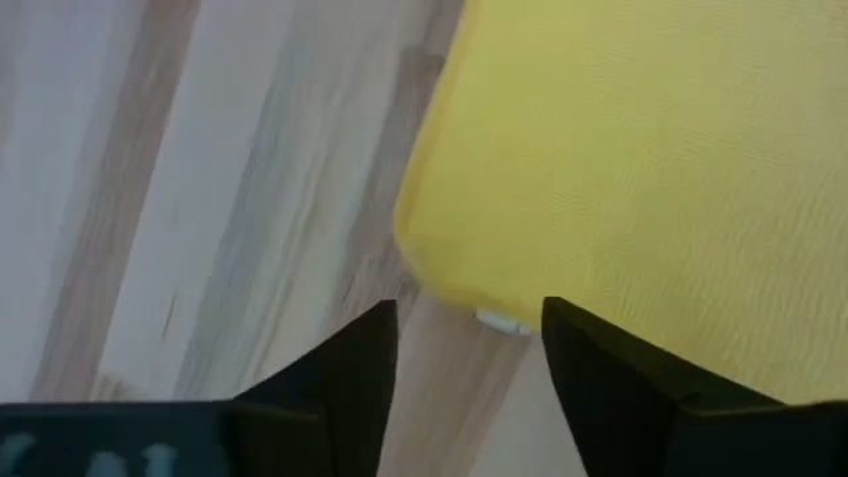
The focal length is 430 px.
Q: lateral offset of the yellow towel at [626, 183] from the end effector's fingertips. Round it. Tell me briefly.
Approximately 5 cm to the right.
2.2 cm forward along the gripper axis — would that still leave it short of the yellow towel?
yes
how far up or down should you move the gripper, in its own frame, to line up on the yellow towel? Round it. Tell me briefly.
Around 3 cm up, I think.
